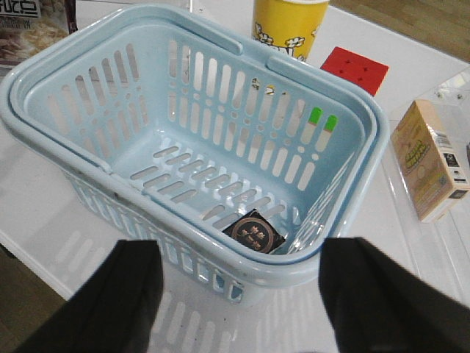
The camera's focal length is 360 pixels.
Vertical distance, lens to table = 41 cm
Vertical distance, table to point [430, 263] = 0 cm
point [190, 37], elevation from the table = 17 cm
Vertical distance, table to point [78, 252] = 0 cm
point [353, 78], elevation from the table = 9 cm
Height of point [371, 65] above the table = 9 cm
